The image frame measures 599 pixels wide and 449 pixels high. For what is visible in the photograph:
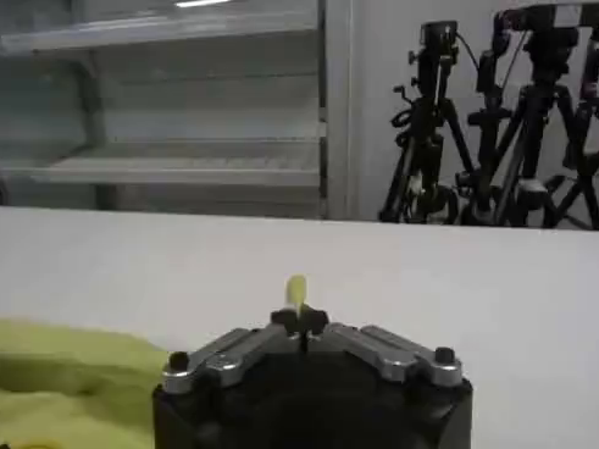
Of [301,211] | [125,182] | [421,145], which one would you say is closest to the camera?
[421,145]

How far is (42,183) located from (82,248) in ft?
3.095

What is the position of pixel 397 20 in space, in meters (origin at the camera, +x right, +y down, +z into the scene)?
(0.317, -0.664, 1.330)

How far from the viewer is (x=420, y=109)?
1.027 m

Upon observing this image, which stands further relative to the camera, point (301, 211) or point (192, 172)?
point (301, 211)

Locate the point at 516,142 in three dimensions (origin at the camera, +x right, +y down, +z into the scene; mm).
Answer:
(548, -207, 1033)

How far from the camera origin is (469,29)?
51.35 inches

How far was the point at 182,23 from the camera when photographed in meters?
0.969

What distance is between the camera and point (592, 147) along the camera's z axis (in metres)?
1.266

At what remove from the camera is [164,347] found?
33.8cm

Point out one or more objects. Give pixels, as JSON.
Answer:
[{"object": "fabric", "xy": [294, 292]}]

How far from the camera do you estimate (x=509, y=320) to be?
0.354 metres

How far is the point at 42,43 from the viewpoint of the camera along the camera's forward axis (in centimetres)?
105.7

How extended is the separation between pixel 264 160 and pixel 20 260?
0.748 m

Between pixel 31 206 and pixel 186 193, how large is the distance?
1.630 ft

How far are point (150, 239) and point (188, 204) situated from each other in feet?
3.266

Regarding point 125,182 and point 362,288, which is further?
point 125,182

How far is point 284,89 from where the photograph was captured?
1.310 m
